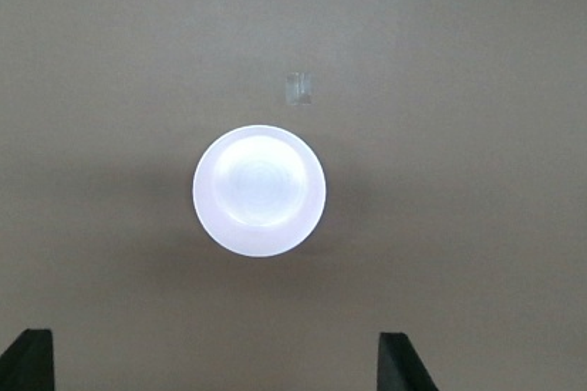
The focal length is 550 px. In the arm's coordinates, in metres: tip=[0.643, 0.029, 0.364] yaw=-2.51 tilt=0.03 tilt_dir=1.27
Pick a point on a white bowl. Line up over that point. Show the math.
White bowl: pixel (259, 177)
Going straight down, the gripper lands at: (251, 158)
Error right in the picture ≈ 0.007 m
Error up in the picture ≈ -0.019 m
Picture right, in the arm's axes = (cos(yaw), sin(yaw)) = (cos(-2.51), sin(-2.51)) = (-0.807, -0.590)
Picture up, in the arm's axes = (-sin(yaw), cos(yaw)) = (0.590, -0.807)
Move = error right × picture right + error up × picture up = 0.007 × (-0.807, -0.590) + (-0.019) × (0.590, -0.807) = (-0.017, 0.011) m
New position = tip + move = (0.643, 0.029) + (-0.017, 0.011) = (0.626, 0.040) m
Length of the move = √((-0.017)² + 0.011²) = 0.02025 m
Already lined up (within 0.02 m)? 0.02025 ≥ 0.02, so no
